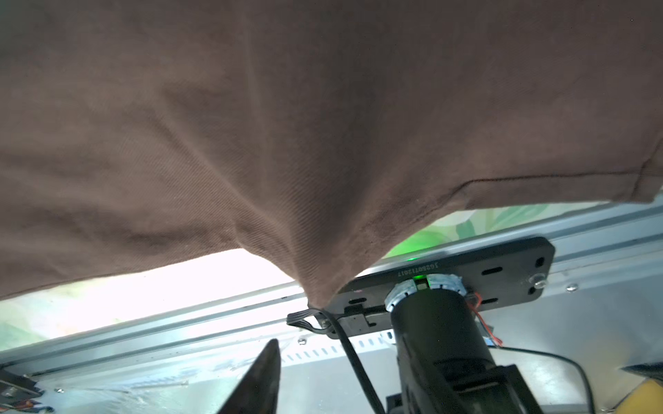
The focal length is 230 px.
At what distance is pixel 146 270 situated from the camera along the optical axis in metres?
0.18

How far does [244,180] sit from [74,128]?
0.280 feet

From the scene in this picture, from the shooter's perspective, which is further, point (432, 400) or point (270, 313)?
point (270, 313)

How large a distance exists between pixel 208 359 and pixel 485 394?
27.7 centimetres

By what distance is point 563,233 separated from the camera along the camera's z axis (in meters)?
0.17

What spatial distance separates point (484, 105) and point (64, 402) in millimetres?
575

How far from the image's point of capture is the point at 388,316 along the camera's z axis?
21.5cm

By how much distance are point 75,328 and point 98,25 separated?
28.2 centimetres

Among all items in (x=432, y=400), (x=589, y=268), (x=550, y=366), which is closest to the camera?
(x=432, y=400)

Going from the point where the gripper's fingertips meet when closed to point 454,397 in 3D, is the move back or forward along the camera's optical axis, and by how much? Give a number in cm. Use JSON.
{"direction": "back", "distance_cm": 3.1}

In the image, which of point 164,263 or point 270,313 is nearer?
point 164,263

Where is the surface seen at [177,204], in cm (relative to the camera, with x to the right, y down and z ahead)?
(-10.1, -0.6, 14.7)

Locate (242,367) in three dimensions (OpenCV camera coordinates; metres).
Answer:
(-0.113, 0.173, 0.281)

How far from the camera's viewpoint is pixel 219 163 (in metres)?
0.13

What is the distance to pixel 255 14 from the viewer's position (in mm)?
93

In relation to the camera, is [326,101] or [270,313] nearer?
[326,101]

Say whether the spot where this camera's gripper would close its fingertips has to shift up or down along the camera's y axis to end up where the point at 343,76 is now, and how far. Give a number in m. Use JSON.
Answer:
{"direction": "up", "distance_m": 0.111}

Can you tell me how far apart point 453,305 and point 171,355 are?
0.30 metres

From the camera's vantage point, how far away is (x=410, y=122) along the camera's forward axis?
12.6 cm

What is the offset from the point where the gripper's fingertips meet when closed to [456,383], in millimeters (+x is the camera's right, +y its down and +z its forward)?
(75, 46, 49)

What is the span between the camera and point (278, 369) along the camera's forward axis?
0.304 feet

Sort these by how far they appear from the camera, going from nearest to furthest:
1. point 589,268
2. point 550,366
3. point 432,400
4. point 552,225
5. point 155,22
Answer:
point 432,400 < point 155,22 < point 552,225 < point 589,268 < point 550,366

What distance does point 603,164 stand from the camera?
0.14 metres

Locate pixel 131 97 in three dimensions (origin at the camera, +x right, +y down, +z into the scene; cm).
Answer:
(-9.9, -5.3, 11.2)

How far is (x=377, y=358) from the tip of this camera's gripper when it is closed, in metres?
0.21

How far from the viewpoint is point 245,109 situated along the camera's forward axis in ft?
0.39

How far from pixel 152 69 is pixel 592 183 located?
254 mm
